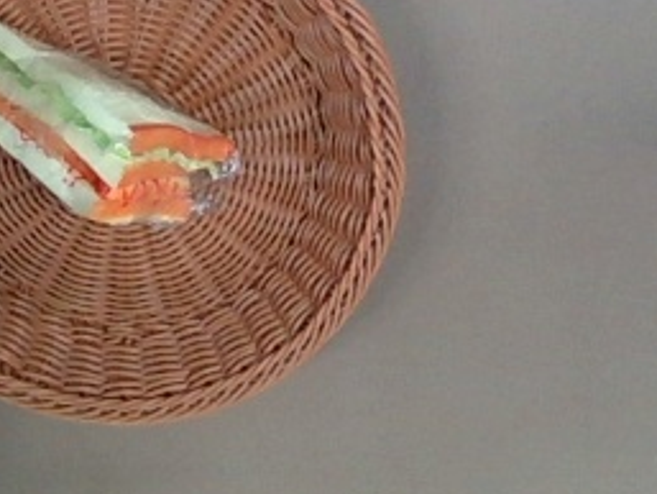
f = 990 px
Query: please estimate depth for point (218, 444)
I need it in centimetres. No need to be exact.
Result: Point (218, 444) is at a depth of 62cm.
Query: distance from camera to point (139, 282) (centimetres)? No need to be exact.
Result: From the look of it, point (139, 282) is 56cm from the camera.
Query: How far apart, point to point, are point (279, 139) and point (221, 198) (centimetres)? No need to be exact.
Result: As the crow flies, point (279, 139) to point (221, 198) is 5cm.
